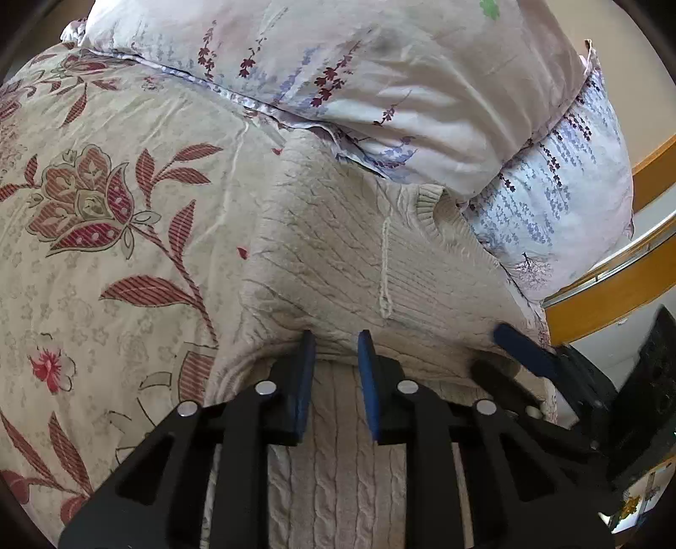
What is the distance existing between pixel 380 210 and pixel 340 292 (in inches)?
4.12

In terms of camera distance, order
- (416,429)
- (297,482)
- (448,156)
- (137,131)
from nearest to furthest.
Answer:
(416,429)
(297,482)
(137,131)
(448,156)

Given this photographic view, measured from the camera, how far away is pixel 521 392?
0.106 metres

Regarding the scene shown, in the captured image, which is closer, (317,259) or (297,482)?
(297,482)

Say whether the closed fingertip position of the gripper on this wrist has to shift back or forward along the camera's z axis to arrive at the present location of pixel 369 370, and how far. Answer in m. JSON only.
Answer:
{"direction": "back", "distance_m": 0.038}

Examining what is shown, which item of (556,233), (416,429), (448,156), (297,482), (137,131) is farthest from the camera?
(556,233)

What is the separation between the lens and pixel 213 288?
4.68 inches

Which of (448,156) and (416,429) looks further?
(448,156)

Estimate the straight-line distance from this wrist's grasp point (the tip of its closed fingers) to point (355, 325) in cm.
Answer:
1.6

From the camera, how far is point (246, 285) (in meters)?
0.114

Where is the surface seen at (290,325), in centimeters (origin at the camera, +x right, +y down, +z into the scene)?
(-2.1, 2.3, 11.7)

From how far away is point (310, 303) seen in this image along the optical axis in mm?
127

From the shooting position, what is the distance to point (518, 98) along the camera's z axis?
6.66 inches

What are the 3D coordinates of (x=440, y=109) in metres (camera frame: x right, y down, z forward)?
(0.093, -0.148, 0.182)

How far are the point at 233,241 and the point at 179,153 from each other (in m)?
0.075

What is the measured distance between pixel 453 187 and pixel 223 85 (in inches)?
9.78

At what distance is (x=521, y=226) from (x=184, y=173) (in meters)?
0.427

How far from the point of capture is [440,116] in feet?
0.621

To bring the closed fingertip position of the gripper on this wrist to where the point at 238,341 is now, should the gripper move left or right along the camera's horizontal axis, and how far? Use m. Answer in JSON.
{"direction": "left", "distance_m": 0.041}

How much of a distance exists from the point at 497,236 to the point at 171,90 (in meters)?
0.445

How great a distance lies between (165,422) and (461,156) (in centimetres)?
29.3

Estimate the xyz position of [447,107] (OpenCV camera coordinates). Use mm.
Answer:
(100, -151, 182)

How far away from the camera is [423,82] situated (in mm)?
159

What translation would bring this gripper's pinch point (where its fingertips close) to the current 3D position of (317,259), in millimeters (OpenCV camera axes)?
(-10, -43, 12)

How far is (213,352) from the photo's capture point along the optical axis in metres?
0.106

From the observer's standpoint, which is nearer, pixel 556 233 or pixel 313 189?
pixel 313 189

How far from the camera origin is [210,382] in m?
0.091
